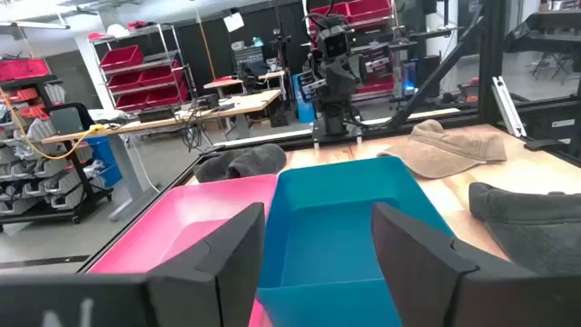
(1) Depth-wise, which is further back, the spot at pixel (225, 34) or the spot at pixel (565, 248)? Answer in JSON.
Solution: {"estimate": "spot at pixel (225, 34)"}
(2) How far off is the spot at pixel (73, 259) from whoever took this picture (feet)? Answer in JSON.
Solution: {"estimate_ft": 7.0}
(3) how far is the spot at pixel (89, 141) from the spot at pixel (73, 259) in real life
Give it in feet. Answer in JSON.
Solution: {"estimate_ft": 4.3}
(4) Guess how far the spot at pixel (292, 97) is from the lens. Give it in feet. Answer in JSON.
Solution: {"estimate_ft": 11.6}
